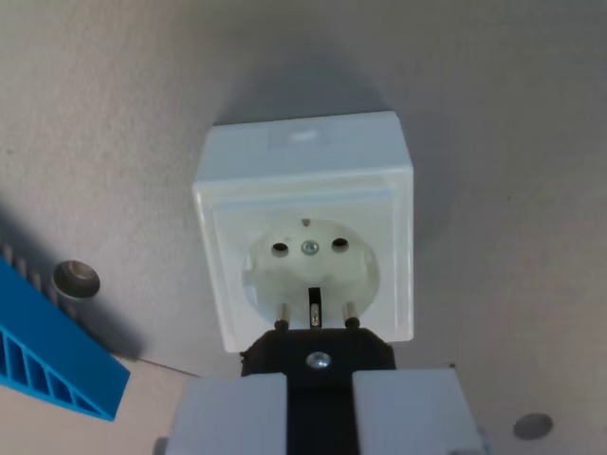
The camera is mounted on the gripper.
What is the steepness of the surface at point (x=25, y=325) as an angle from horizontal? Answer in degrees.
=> 88
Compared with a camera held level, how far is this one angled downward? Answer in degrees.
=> 60
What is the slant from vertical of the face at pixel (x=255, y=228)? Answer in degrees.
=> 88
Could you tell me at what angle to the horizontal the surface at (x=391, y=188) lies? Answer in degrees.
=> 19
